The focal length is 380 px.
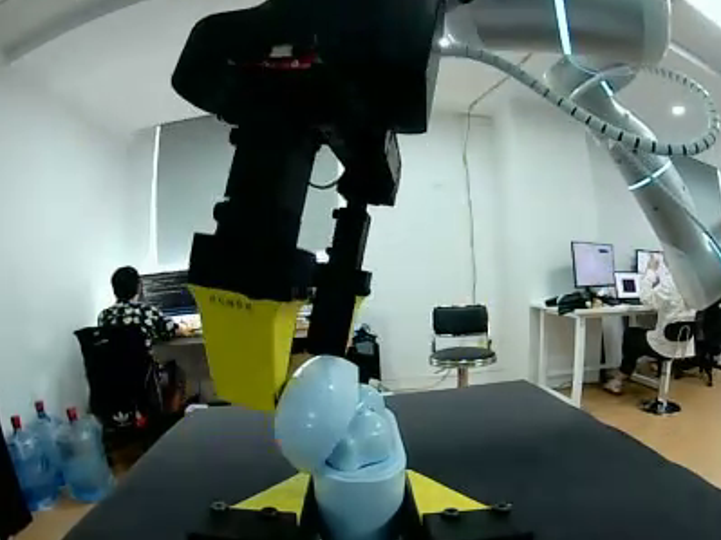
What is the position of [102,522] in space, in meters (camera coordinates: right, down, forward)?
(-0.273, 0.248, 0.260)

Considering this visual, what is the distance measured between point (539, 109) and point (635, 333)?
2021 mm

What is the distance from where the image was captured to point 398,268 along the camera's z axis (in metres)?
2.901

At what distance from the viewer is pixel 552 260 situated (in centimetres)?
279.7

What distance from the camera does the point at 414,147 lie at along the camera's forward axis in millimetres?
2995

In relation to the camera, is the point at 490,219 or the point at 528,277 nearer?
the point at 528,277

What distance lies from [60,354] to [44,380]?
23.3 centimetres

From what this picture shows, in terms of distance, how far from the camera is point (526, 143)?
286.1 cm

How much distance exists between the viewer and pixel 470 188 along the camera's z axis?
3004 mm

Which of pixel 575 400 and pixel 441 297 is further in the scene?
pixel 441 297

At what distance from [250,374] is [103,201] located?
3161 mm

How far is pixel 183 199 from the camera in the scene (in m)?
2.851

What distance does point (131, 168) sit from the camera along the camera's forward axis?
2.850 meters

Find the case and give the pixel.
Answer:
(344, 465)

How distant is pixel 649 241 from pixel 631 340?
4.583ft

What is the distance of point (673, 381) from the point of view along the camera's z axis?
227.4 centimetres

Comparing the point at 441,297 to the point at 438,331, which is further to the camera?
the point at 441,297

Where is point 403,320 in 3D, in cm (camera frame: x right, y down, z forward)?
(33.0, 38.1, 286.5)
